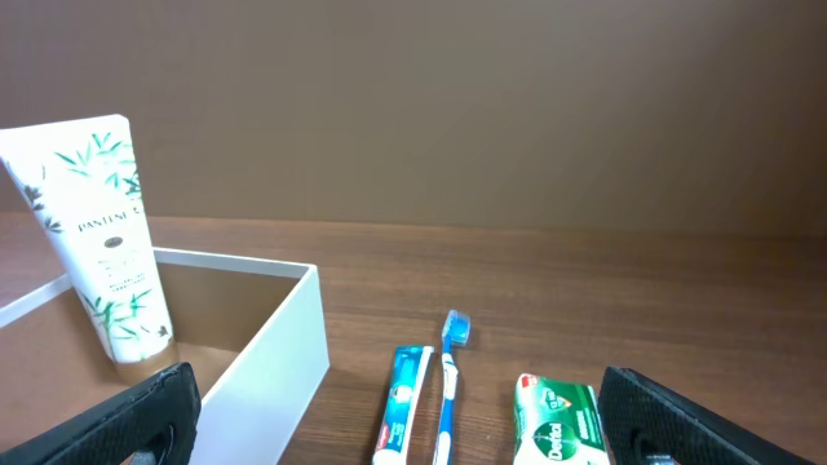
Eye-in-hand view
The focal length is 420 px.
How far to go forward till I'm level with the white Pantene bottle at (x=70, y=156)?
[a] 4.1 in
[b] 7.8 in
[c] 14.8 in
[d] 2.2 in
b
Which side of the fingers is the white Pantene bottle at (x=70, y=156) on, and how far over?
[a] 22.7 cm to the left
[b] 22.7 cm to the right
a
